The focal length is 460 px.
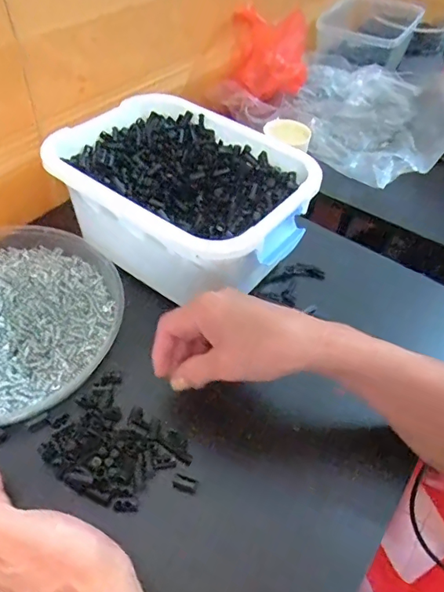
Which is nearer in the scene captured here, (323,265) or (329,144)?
(323,265)

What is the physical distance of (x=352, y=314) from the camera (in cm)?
54.5

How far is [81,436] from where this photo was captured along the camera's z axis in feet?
1.251

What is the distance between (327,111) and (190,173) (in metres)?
0.360

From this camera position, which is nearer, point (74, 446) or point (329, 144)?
point (74, 446)

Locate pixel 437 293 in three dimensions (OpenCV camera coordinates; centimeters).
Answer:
(25.1, -0.3, 53.1)

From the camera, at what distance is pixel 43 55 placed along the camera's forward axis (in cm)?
50.1

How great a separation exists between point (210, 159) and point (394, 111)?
38.7cm

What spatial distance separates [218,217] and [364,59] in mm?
626

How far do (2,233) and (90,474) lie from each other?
0.944ft

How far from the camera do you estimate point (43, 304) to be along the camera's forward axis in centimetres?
45.2

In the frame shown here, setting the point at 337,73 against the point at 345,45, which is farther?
the point at 345,45

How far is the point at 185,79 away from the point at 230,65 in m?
0.071

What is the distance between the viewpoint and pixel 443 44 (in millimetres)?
1030

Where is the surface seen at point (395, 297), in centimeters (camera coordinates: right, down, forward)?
(20.3, 0.2, 53.6)

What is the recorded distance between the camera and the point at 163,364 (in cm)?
38.5

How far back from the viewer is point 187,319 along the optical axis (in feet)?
1.163

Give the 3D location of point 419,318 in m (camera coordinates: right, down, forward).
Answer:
(0.227, 0.026, 0.527)

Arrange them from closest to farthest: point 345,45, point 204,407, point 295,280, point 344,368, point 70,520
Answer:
point 70,520 → point 344,368 → point 204,407 → point 295,280 → point 345,45

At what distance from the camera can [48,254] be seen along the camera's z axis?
50.2cm

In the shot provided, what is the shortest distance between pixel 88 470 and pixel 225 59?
591mm

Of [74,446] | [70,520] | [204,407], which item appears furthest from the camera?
[204,407]

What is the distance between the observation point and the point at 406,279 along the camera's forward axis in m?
0.544
